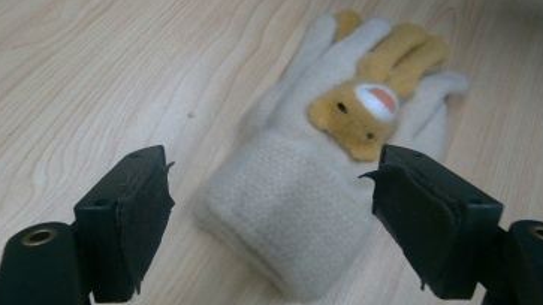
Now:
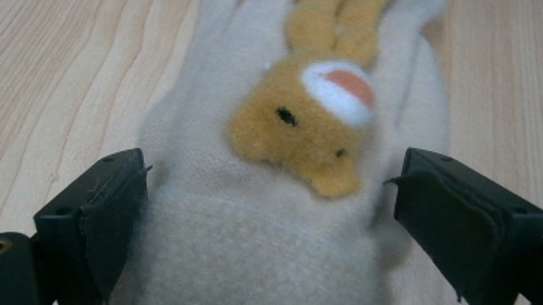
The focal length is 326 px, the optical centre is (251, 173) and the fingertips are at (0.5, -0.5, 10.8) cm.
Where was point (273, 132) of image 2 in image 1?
[333, 115]
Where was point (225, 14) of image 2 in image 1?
[323, 45]
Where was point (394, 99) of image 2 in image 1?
[416, 120]
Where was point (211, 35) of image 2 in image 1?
[311, 56]
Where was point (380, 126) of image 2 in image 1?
[400, 129]
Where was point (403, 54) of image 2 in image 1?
[431, 100]
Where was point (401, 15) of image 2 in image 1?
[438, 80]
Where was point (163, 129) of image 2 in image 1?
[273, 102]
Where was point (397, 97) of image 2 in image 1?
[418, 120]
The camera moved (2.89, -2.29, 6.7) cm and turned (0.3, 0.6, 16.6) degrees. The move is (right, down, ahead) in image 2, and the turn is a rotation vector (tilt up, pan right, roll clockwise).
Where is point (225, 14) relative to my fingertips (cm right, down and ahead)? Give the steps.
In image 1: (323, 45)
Lens distortion: small
Without the rotation = (323, 45) rotated by (-0.3, -0.6, -16.6) degrees = (280, 32)
Parallax in x = 280 − 225 = 55 px
Pixels from centre = 280 − 251 = 29 px
Depth = (focal length × move right − pixels from centre × move ahead) ÷ parallax = (326 × 2.89 − 29 × 6.7) ÷ 55 = (942.14 − 194.3) ÷ 55 = 747.84 ÷ 55 = 13.6 cm
Right of the camera = (x − centre x) × depth ÷ focal length = (225 − 251) × 13.6 ÷ 326 = -1.1 cm
Down from the camera = (y − centre y) × depth ÷ focal length = (14 − 173) × 13.6 ÷ 326 = -6.6 cm
Offset = (right, down, depth) − fingertips = (-1.1, -6.6, 13.6) − (0.5, -0.5, 10.8) = (-1.6, -6.1, 2.8) cm
Is that point where the fingertips would close? no
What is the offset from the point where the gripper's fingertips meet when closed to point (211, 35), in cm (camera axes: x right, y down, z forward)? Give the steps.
In image 1: (311, 56)
Lens distortion: small
Without the rotation = (311, 56) rotated by (-0.3, -0.6, -16.6) degrees = (272, 46)
Parallax in x = 272 − 211 = 61 px
Pixels from centre = 272 − 251 = 21 px
Depth = (focal length × move right − pixels from centre × move ahead) ÷ parallax = (326 × 2.89 − 21 × 6.7) ÷ 61 = (942.14 − 140.7) ÷ 61 = 801.44 ÷ 61 = 13.1 cm
Right of the camera = (x − centre x) × depth ÷ focal length = (211 − 251) × 13.1 ÷ 326 = -1.6 cm
Down from the camera = (y − centre y) × depth ÷ focal length = (35 − 173) × 13.1 ÷ 326 = -5.5 cm
Offset = (right, down, depth) − fingertips = (-1.6, -5.5, 13.1) − (0.5, -0.5, 10.8) = (-2.1, -5.0, 2.3) cm
Is that point where the fingertips would close? no
